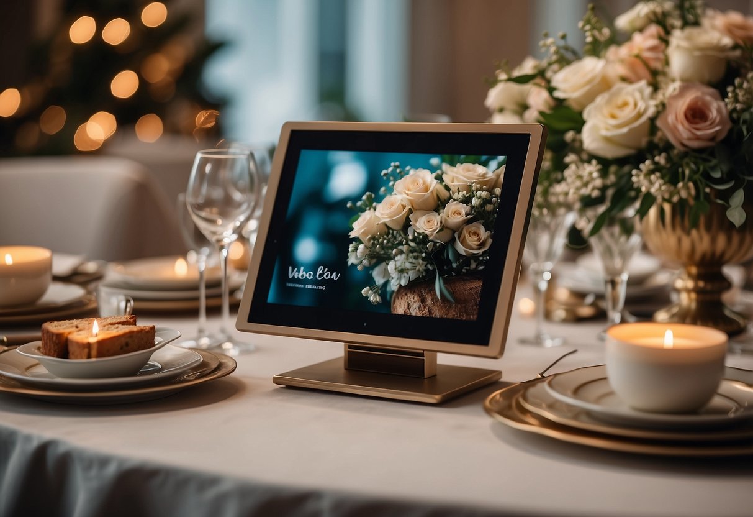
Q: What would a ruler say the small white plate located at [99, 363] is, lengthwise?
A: around 13.3 centimeters
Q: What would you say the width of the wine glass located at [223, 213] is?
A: around 6.0 centimeters
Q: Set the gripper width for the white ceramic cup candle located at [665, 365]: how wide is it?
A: around 8.6 centimeters
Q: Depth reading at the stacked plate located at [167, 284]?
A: around 153.9 centimeters
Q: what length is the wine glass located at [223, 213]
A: around 19.9 centimeters
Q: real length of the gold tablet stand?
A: around 19.7 centimeters
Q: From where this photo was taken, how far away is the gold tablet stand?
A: around 119.2 centimeters
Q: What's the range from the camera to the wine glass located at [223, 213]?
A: around 133.8 centimeters
